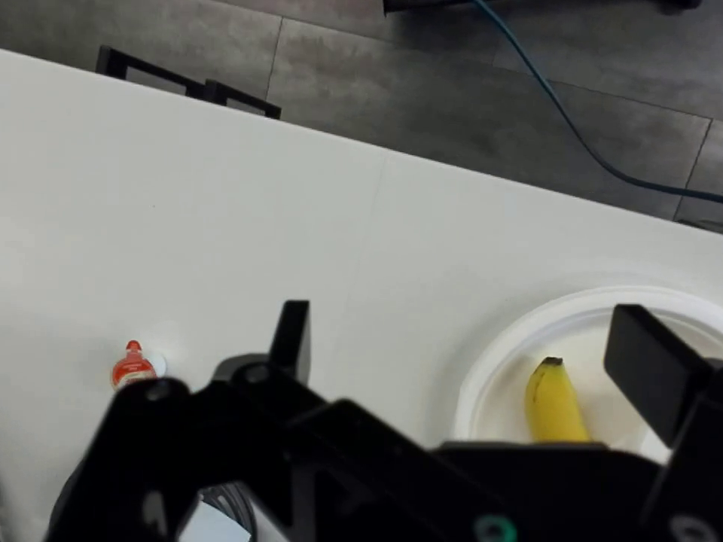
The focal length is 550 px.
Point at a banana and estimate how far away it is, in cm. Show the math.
Pixel: (553, 415)
Endpoints: (526, 413), (575, 396)
Span in the image = √((575 - 526)² + (413 - 396)²) = 52 px
Actual span ≈ 3.4 cm
Depth = focal length × actual span / span in the image = 550 × 3.4 / 52 = 36.0 cm
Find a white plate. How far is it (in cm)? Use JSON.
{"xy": [563, 330], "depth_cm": 37.4}
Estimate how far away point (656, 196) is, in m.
1.162
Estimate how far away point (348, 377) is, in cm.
41.1
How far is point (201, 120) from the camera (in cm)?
39.4
